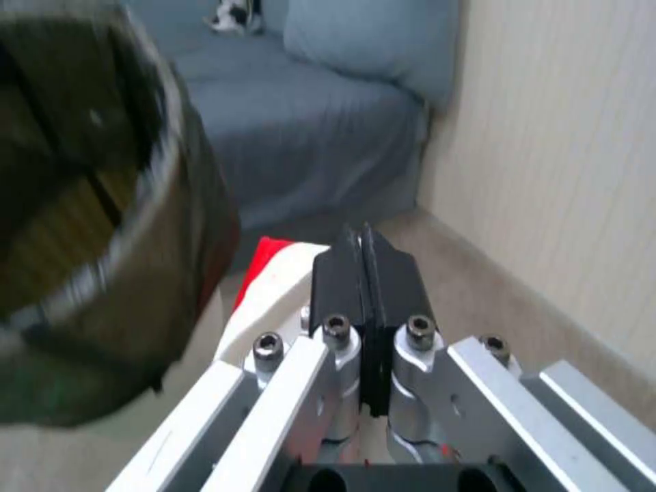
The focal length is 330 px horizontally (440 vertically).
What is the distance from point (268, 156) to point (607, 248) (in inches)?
26.23

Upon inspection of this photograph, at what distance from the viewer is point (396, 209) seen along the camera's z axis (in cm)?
100.4

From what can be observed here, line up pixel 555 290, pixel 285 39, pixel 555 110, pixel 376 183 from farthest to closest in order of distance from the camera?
pixel 285 39, pixel 376 183, pixel 555 290, pixel 555 110

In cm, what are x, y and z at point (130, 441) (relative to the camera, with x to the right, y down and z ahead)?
(-33.0, 24.0, 55.3)

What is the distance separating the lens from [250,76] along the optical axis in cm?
90.6

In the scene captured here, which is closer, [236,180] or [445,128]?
[236,180]

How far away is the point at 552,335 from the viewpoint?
68.9 centimetres

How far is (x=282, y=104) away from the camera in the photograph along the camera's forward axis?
75.3cm

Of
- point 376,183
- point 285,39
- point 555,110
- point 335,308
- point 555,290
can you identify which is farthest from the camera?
point 285,39

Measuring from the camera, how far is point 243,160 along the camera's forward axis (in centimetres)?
67.8

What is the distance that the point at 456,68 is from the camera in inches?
32.41

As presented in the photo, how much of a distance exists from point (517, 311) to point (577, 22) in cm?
43.2

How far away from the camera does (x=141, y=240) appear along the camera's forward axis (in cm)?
21.2

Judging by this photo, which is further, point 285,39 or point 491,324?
point 285,39

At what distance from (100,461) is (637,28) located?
38.74 inches

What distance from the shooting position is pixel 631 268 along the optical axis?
23.57 inches

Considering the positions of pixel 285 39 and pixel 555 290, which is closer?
pixel 555 290

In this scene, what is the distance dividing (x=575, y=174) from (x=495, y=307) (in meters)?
0.253

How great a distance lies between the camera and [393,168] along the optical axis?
0.888 meters

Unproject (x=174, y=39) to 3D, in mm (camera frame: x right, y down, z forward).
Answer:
(-597, -601, 1284)

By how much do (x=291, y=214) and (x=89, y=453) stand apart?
1.597ft

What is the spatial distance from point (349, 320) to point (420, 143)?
0.907 m

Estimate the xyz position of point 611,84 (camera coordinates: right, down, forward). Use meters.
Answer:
(0.475, -0.207, 0.562)
